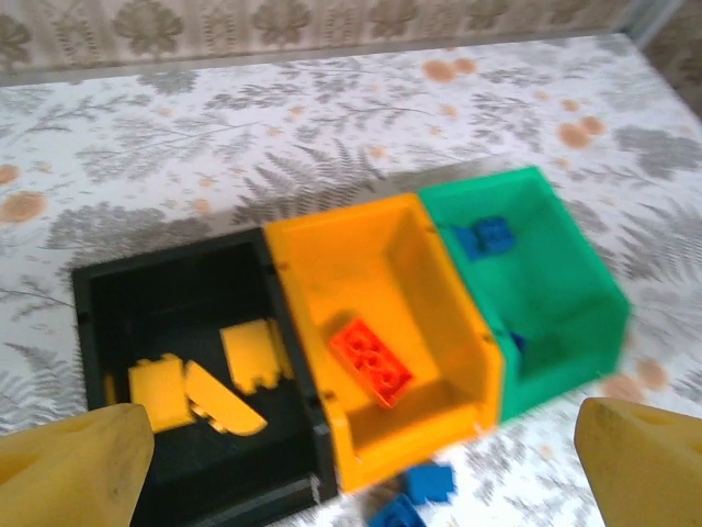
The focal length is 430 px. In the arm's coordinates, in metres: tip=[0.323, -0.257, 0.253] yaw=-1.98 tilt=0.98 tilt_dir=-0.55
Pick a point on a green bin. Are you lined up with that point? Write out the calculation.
Green bin: pixel (550, 291)
Where the gripper would land if lowered straight down: (299, 473)
Offset right in the image ≈ 0.216 m
Offset up in the image ≈ 0.146 m
Image right, in the arm's axes = (cos(yaw), sin(yaw)) = (cos(-1.98), sin(-1.98)) = (-0.398, -0.917)
Image up, in the arm's axes = (-sin(yaw), cos(yaw)) = (0.917, -0.398)
Move = offset right × image right + offset up × image up = 0.216 × (-0.398, -0.917) + 0.146 × (0.917, -0.398) = (0.048, -0.256) m
Target = tip + move = (0.323, -0.257) + (0.048, -0.256) = (0.371, -0.513) m
Distance to move = √(0.048² + (-0.256)²) = 0.260 m
Lined up (within 0.02 m)? 0.260 ≥ 0.02, so no
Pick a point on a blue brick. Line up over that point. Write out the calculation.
Blue brick: pixel (428, 482)
Where the gripper would land if lowered straight down: (299, 473)
Offset right in the image ≈ 0.086 m
Offset up in the image ≈ -0.004 m
Image right, in the arm's axes = (cos(yaw), sin(yaw)) = (cos(-1.98), sin(-1.98)) = (-0.398, -0.917)
Image up, in the arm's axes = (-sin(yaw), cos(yaw)) = (0.917, -0.398)
Move = offset right × image right + offset up × image up = 0.086 × (-0.398, -0.917) + (-0.004) × (0.917, -0.398) = (-0.038, -0.077) m
Target = tip + move = (0.323, -0.257) + (-0.038, -0.077) = (0.285, -0.334) m
Distance to move = √((-0.038)² + (-0.077)²) = 0.086 m
Lined up already (within 0.02 m)? 0.086 ≥ 0.02, so no
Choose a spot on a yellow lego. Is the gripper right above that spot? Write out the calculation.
Yellow lego: pixel (157, 387)
Where the gripper would land if lowered straight down: (299, 473)
Offset right in the image ≈ -0.094 m
Offset up in the image ≈ 0.052 m
Image right, in the arm's axes = (cos(yaw), sin(yaw)) = (cos(-1.98), sin(-1.98)) = (-0.398, -0.917)
Image up, in the arm's axes = (-sin(yaw), cos(yaw)) = (0.917, -0.398)
Move = offset right × image right + offset up × image up = -0.094 × (-0.398, -0.917) + 0.052 × (0.917, -0.398) = (0.085, 0.066) m
Target = tip + move = (0.323, -0.257) + (0.085, 0.066) = (0.408, -0.191) m
Distance to move = √(0.085² + 0.066²) = 0.108 m
Lined up (within 0.02 m)? 0.108 ≥ 0.02, so no
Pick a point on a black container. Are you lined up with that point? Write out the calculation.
Black container: pixel (147, 306)
Where the gripper would land if lowered straight down: (299, 473)
Offset right in the image ≈ -0.117 m
Offset up in the image ≈ 0.113 m
Image right, in the arm's axes = (cos(yaw), sin(yaw)) = (cos(-1.98), sin(-1.98)) = (-0.398, -0.917)
Image up, in the arm's axes = (-sin(yaw), cos(yaw)) = (0.917, -0.398)
Move = offset right × image right + offset up × image up = -0.117 × (-0.398, -0.917) + 0.113 × (0.917, -0.398) = (0.150, 0.062) m
Target = tip + move = (0.323, -0.257) + (0.150, 0.062) = (0.473, -0.195) m
Distance to move = √(0.150² + 0.062²) = 0.162 m
Lined up (within 0.02 m)? 0.162 ≥ 0.02, so no
